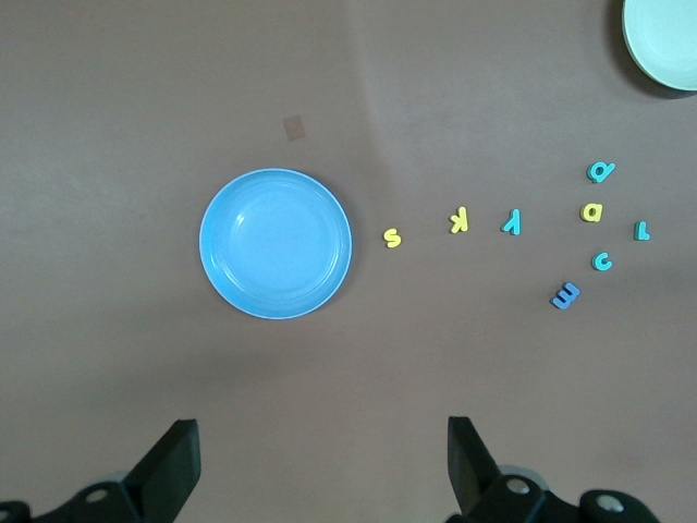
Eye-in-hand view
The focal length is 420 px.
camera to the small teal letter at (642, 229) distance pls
about 582 millimeters
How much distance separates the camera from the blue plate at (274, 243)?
about 570 millimeters
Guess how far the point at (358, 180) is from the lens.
about 564 millimeters
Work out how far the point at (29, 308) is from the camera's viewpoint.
about 576 millimeters
